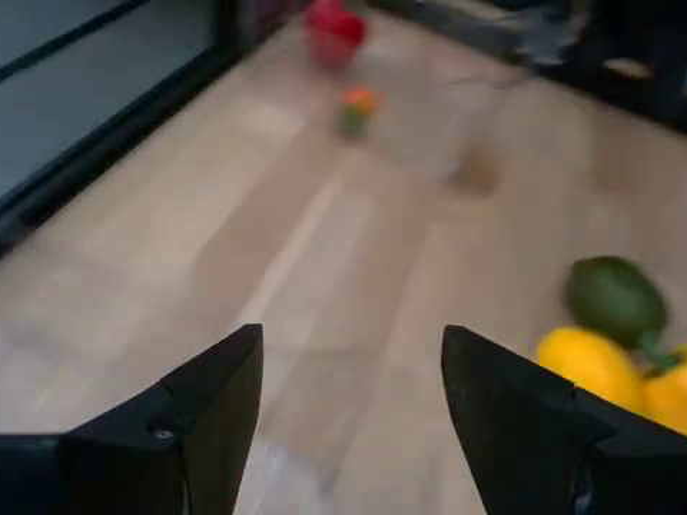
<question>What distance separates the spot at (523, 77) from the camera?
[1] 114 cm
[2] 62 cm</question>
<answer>[2] 62 cm</answer>
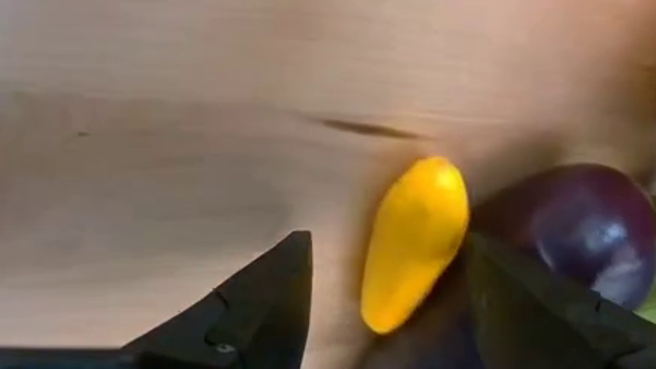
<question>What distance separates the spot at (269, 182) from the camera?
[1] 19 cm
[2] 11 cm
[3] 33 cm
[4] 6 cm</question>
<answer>[2] 11 cm</answer>
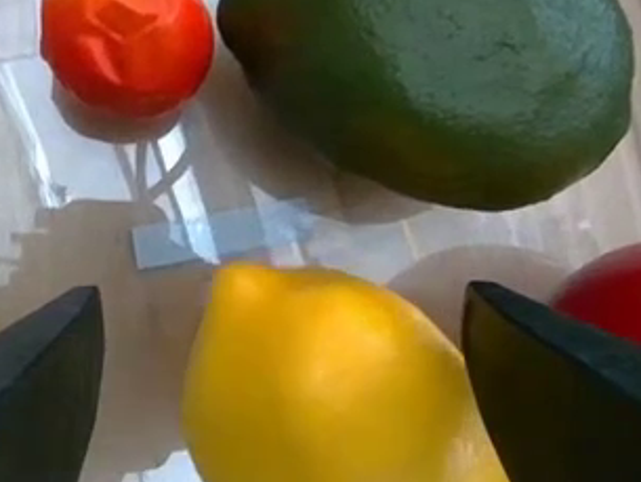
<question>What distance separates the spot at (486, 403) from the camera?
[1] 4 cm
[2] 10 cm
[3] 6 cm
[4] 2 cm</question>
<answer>[2] 10 cm</answer>
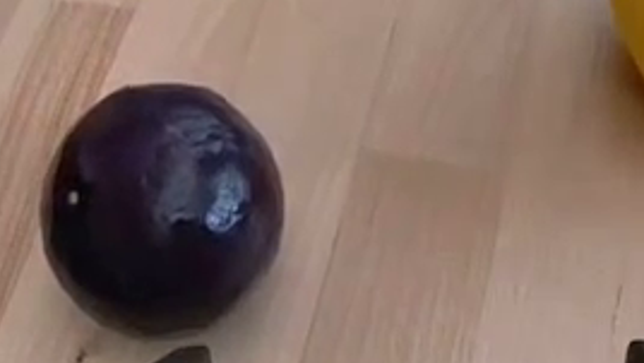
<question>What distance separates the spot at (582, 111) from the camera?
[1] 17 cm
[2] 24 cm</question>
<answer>[2] 24 cm</answer>
